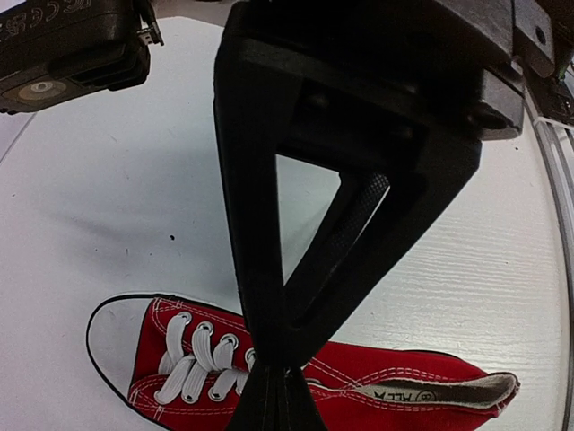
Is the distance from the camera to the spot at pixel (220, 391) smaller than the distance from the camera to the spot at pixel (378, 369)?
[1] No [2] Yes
[1]
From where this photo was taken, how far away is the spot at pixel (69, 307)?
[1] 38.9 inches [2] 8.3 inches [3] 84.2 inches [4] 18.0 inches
[2]
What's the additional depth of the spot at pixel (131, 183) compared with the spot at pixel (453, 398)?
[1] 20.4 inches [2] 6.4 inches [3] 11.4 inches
[2]
